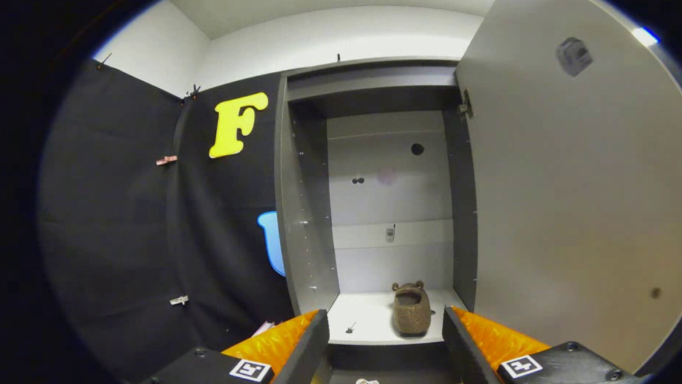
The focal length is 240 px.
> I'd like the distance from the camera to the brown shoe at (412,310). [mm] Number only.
371
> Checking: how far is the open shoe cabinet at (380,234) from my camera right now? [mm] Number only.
656
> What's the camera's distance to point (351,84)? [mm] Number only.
423
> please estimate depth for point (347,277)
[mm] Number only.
668
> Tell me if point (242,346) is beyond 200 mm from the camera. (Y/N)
N
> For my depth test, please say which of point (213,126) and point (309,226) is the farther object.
point (213,126)
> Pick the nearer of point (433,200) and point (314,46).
point (433,200)
